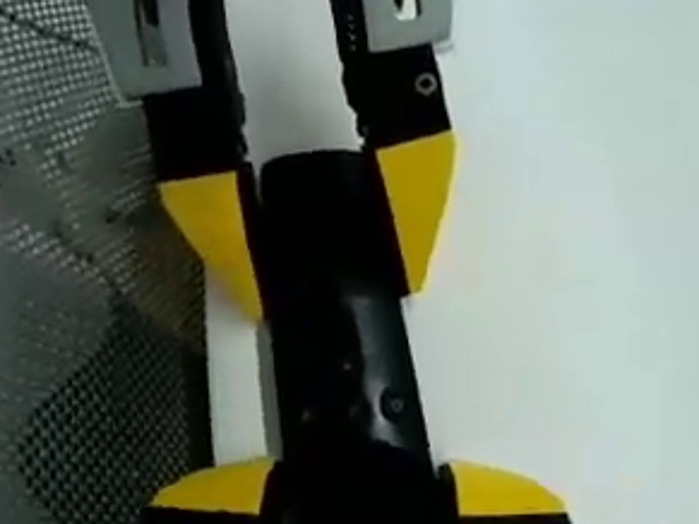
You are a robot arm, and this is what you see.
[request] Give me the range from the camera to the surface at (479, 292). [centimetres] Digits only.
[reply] 15.7
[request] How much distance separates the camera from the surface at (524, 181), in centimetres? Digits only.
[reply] 17.4
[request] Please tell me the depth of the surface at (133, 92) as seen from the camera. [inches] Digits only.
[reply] 4.8
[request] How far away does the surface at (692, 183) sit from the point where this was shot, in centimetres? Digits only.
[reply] 16.8
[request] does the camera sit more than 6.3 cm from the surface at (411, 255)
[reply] yes
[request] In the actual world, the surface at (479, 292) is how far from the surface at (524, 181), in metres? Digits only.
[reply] 0.047
